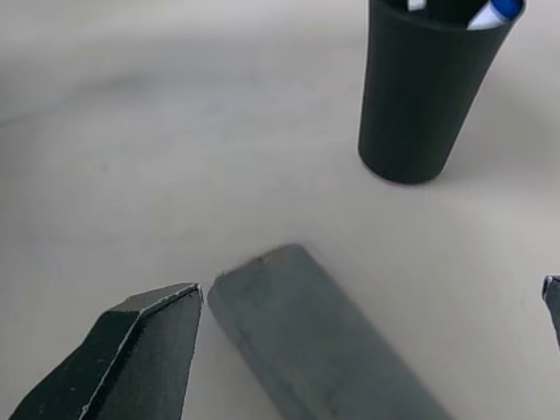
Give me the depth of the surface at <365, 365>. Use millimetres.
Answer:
approx. 223 mm
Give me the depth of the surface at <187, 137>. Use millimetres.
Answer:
approx. 340 mm
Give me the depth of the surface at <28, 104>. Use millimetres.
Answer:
approx. 360 mm
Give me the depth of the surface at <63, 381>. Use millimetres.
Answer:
approx. 67 mm
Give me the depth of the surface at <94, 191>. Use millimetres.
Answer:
approx. 309 mm
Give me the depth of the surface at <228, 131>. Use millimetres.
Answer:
approx. 344 mm
